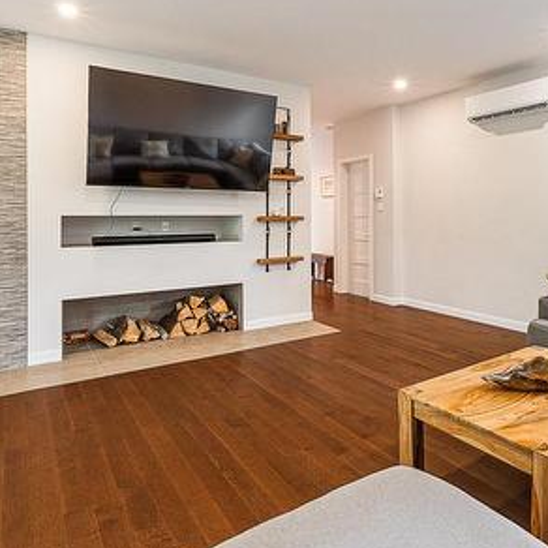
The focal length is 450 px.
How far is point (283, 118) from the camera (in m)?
4.734
